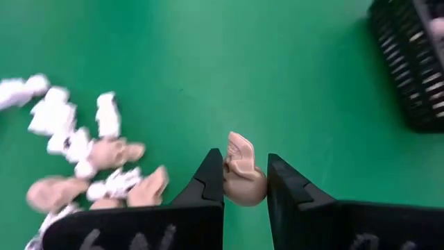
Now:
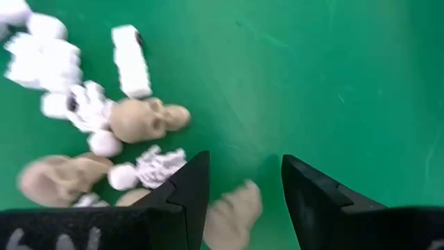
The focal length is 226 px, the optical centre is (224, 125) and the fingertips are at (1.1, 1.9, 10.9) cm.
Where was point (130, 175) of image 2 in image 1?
[101, 189]
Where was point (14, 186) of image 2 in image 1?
[24, 199]
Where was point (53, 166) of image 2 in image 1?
[50, 184]
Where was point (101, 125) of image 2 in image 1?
[84, 158]
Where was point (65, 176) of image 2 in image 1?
[58, 191]
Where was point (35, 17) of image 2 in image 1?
[51, 90]
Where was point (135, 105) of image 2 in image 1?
[107, 145]
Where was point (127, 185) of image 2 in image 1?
[97, 196]
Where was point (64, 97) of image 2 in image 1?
[63, 138]
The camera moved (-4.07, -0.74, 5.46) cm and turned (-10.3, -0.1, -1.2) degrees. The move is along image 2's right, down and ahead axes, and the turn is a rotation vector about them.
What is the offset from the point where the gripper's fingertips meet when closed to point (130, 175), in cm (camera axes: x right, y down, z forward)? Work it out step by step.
Match in image 1: (101, 189)
Lens distortion: small
Without the rotation = (101, 189) rotated by (10.3, 0.1, 1.2) degrees = (105, 144)
Disparity in y = 144 - 175 = -31 px
Pixels from centre = 144 - 125 = 19 px
Depth = (focal length · move down - pixels from centre · move ahead) / disparity = (226 · (-0.74) - 19 · 5.46) / (-31) = (-167.24 - 103.74) / (-31) = -270.98 / (-31) = 8.7 cm
Right of the camera = (x - centre x) · depth / focal length = (130 - 224) · 8.7 / 226 = -3.6 cm
Down from the camera = (y - centre y) · depth / focal length = (175 - 125) · 8.7 / 226 = 1.9 cm
From the fingertips = (right, down, depth) - fingertips = (-3.6, 1.9, 8.7) - (1.1, 1.9, 10.9) = (-4.7, 0.0, -2.2) cm
Would the fingertips close on that exact spot? maybe
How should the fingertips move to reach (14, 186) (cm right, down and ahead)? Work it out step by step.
Match in image 1: (24, 199)
Lens distortion: small
Without the rotation = (24, 199) rotated by (10.3, 0.1, 1.2) degrees = (31, 152)
Disparity in y = 152 - 186 = -34 px
Pixels from centre = 152 - 125 = 27 px
Depth = (focal length · move down - pixels from centre · move ahead) / disparity = (226 · (-0.74) - 27 · 5.46) / (-34) = (-167.24 - 147.42) / (-34) = -314.66 / (-34) = 9.3 cm
Right of the camera = (x - centre x) · depth / focal length = (14 - 224) · 9.3 / 226 = -8.6 cm
Down from the camera = (y - centre y) · depth / focal length = (186 - 125) · 9.3 / 226 = 2.5 cm
From the fingertips = (right, down, depth) - fingertips = (-8.6, 2.5, 9.3) - (1.1, 1.9, 10.9) = (-9.7, 0.6, -1.6) cm
Would the fingertips close on that exact spot? no
